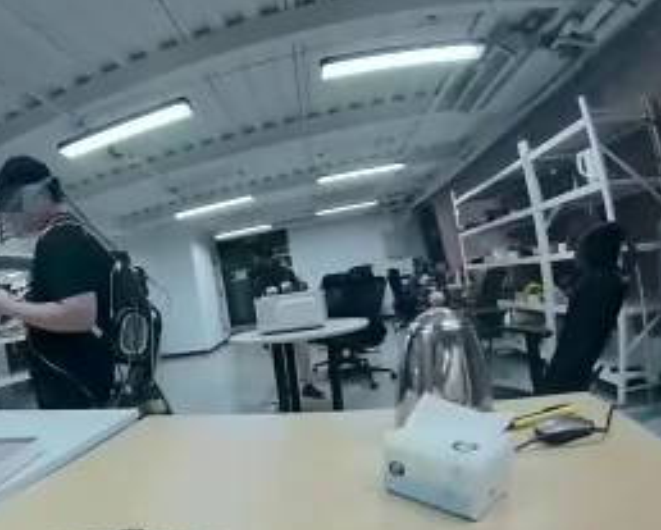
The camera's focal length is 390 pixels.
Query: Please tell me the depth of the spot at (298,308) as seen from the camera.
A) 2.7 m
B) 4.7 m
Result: A
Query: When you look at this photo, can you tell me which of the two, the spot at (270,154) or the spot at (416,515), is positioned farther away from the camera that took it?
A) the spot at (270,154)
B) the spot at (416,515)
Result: A
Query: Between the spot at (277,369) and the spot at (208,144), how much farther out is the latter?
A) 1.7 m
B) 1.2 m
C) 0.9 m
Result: A
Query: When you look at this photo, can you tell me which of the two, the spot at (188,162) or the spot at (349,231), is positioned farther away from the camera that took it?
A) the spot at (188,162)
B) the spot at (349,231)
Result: B
